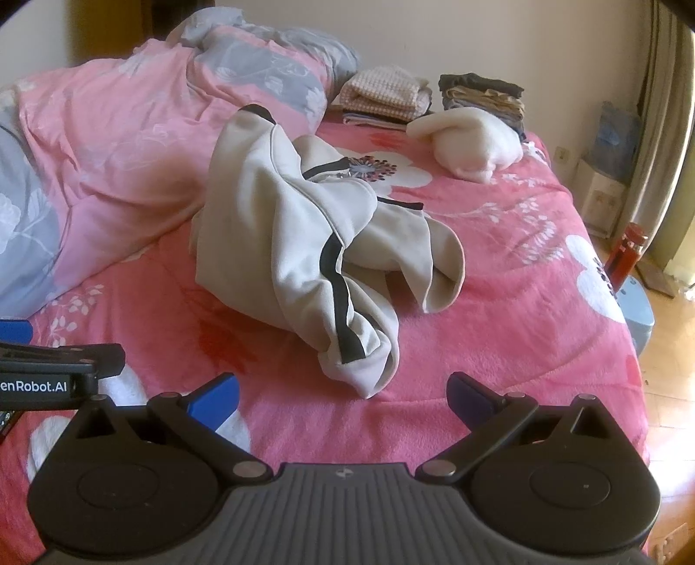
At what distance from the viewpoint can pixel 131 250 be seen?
39.2cm

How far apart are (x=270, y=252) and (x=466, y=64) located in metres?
1.723

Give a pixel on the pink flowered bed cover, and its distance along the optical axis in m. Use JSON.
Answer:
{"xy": [500, 313], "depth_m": 0.329}

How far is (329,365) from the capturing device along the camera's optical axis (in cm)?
24.5

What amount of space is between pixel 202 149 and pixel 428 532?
1.966 feet

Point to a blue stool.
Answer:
(634, 304)

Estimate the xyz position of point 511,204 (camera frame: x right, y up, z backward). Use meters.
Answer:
(0.279, 0.163, -0.494)

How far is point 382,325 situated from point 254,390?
125mm

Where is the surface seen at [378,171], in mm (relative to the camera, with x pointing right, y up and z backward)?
(55, 244, -584)

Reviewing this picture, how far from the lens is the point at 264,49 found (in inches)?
23.96

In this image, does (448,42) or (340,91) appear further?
(448,42)

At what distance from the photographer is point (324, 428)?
0.247 m

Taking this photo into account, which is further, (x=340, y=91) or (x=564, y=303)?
(x=340, y=91)

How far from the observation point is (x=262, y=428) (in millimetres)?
245

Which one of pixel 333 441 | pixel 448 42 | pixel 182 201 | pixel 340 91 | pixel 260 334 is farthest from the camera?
pixel 448 42

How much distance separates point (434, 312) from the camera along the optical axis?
1.031 feet

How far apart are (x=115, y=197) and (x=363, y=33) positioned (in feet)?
5.495

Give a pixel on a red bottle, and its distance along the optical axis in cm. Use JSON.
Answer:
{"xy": [626, 252], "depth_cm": 61.1}

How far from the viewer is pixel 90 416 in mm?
65

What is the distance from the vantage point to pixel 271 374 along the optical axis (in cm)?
28.0
